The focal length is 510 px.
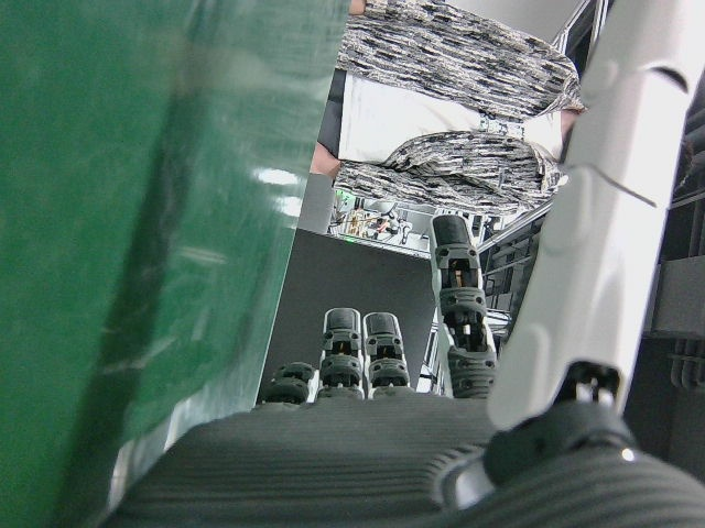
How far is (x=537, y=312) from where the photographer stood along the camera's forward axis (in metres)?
0.081

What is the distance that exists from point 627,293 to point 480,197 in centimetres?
131.0

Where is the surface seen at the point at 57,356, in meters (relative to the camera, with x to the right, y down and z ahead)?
(-0.044, 0.013, 0.075)

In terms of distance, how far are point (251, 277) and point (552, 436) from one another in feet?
0.513

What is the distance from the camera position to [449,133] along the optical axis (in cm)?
129.0

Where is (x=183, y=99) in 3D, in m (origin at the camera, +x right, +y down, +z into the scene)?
(-0.032, -0.032, 0.097)

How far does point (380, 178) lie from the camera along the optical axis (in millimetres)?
1322

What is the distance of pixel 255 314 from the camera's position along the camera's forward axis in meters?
0.245

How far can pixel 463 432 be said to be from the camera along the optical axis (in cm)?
9.8

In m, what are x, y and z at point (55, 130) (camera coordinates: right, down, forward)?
(-0.037, -0.017, 0.063)

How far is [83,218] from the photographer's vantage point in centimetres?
7.3

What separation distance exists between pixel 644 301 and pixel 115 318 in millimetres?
88

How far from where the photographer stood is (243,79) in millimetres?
131

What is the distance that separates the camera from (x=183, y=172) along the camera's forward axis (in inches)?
4.14

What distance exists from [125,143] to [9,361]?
0.117 ft

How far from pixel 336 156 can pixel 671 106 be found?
1264 millimetres

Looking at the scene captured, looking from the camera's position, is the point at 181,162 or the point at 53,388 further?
the point at 181,162

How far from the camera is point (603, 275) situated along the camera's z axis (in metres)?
0.077

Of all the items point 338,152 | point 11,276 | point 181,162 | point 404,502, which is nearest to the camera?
point 11,276

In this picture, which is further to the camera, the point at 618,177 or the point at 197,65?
the point at 197,65

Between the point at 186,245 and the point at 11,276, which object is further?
the point at 186,245

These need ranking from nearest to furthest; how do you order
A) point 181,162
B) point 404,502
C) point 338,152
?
point 404,502, point 181,162, point 338,152

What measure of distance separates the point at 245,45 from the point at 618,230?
0.315 feet
